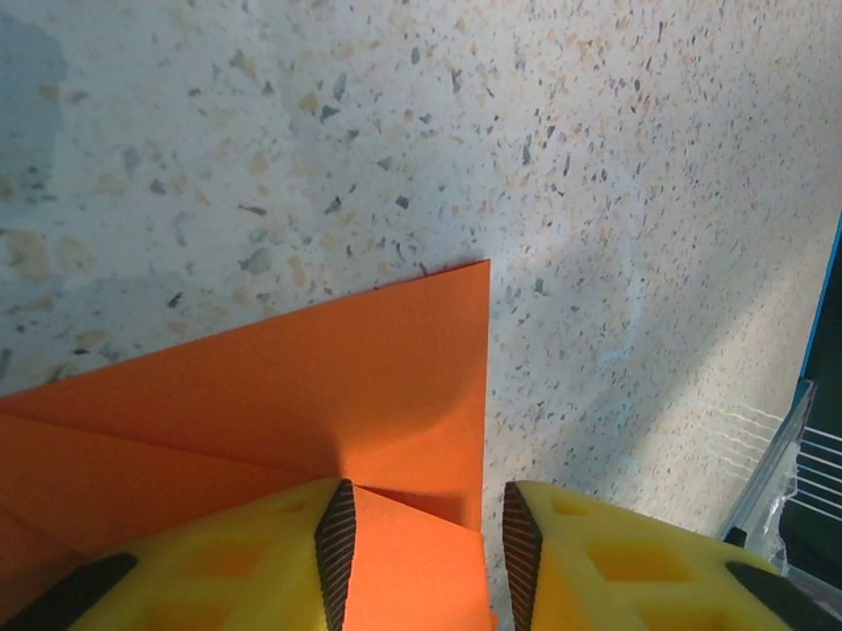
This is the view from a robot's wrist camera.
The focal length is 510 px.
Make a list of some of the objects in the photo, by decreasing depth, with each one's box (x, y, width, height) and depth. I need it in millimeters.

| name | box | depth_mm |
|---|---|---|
| white wire rack | [789, 427, 53, 95] | 576 |
| orange paper | [343, 488, 149, 143] | 115 |
| orange paper | [0, 262, 489, 269] | 94 |
| orange paper | [0, 414, 309, 142] | 64 |

